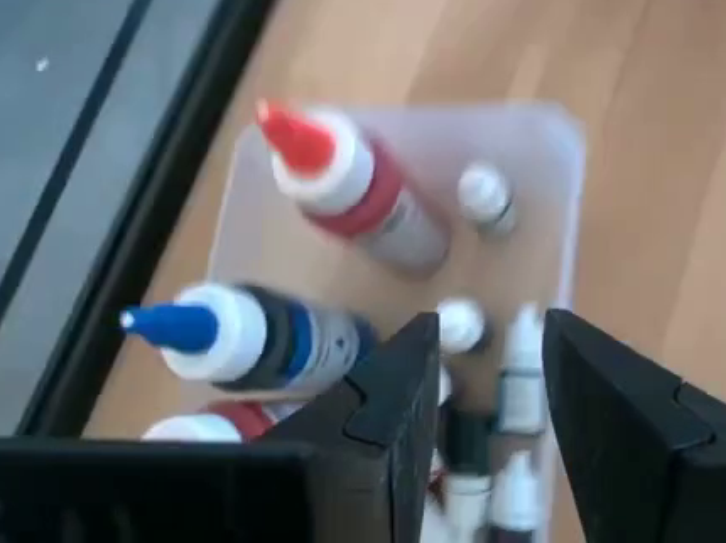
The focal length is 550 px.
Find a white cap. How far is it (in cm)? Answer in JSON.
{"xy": [460, 312], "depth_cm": 19.7}
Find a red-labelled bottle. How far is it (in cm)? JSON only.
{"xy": [340, 174], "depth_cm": 15.7}
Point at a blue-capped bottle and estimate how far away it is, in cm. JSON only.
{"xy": [245, 339], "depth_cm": 15.5}
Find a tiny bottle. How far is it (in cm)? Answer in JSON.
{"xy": [485, 196], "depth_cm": 20.4}
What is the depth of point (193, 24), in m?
1.059
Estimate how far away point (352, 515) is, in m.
0.048
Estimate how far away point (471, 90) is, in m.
0.255
